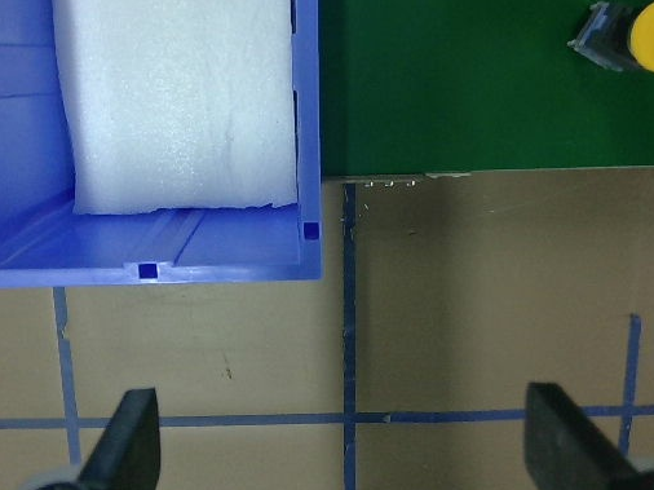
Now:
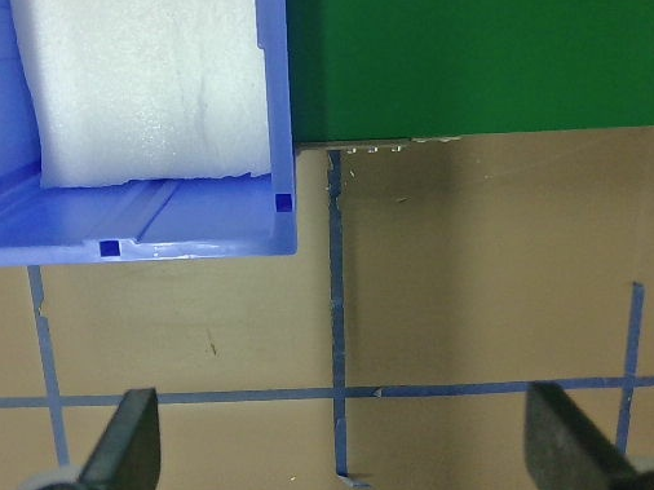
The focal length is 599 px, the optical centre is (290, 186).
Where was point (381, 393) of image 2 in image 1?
[390, 419]
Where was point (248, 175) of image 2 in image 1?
[270, 205]
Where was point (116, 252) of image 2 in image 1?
[154, 275]
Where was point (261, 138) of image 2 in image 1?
[283, 171]
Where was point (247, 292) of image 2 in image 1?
[263, 318]
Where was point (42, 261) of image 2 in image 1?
[82, 283]
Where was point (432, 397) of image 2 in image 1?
[438, 424]
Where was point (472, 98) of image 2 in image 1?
[481, 138]
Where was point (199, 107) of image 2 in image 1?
[227, 141]
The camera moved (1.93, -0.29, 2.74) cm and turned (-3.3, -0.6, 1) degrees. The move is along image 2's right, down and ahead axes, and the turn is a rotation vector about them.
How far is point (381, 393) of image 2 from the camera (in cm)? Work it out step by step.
Same point in image 1: (390, 419)
Lens distortion: small
Without the rotation = (390, 419) rotated by (3.3, 0.6, -1) degrees = (398, 379)
Shift in x = 398 − 381 = 17 px
Pixels from centre = 398 − 290 = 108 px
Depth = (focal length × move right − pixels from centre × move ahead) / shift = (599 × 1.93 − 108 × 2.74) / 17 = (1156.07 − 295.92) / 17 = 860.15 / 17 = 50.6 cm
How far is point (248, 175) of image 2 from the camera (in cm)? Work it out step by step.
Same point in image 1: (270, 205)
Lens distortion: small
Without the rotation = (270, 205) rotated by (3.3, 0.6, -1) degrees = (276, 171)
Shift in x = 276 − 248 = 28 px
Pixels from centre = 276 − 290 = -14 px
Depth = (focal length × move right − pixels from centre × move ahead) / shift = (599 × 1.93 − (-14) × 2.74) / 28 = (1156.07 − (-38.36)) / 28 = 1194.43 / 28 = 42.7 cm
